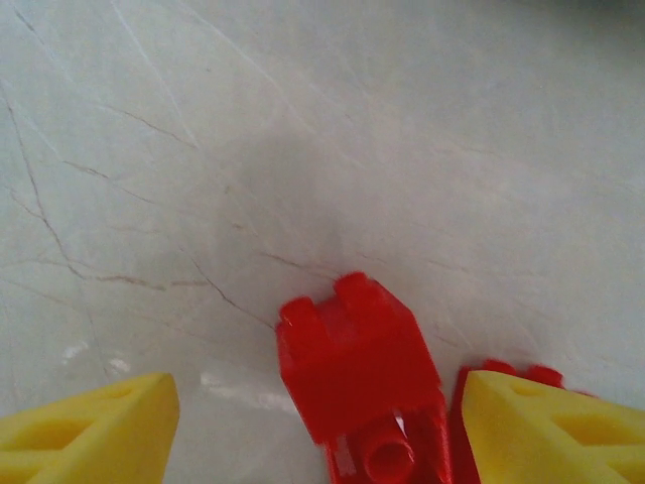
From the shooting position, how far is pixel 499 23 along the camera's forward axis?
108 mm

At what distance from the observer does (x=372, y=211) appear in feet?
0.366

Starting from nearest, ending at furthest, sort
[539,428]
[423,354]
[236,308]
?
[539,428] < [423,354] < [236,308]

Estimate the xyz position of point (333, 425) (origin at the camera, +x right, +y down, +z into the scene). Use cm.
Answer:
(0.4, 4.0, 8.6)

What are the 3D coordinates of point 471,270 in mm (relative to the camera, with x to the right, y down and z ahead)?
(46, 8, 119)

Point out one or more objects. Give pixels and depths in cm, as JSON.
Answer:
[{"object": "red lego", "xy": [348, 353], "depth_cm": 8.5}]

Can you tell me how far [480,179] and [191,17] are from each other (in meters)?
0.089

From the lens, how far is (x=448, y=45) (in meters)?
0.107

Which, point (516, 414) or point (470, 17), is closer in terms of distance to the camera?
point (516, 414)

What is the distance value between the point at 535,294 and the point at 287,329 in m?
0.080

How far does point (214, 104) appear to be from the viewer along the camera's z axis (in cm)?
10.1

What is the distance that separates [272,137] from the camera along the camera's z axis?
0.104 meters

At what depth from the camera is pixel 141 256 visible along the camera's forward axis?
105 millimetres

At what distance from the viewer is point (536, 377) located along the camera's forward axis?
0.391 ft

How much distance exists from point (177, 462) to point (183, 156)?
88 mm

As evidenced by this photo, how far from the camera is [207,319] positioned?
0.110 m

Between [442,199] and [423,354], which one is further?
[442,199]

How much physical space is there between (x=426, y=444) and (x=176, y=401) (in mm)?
64
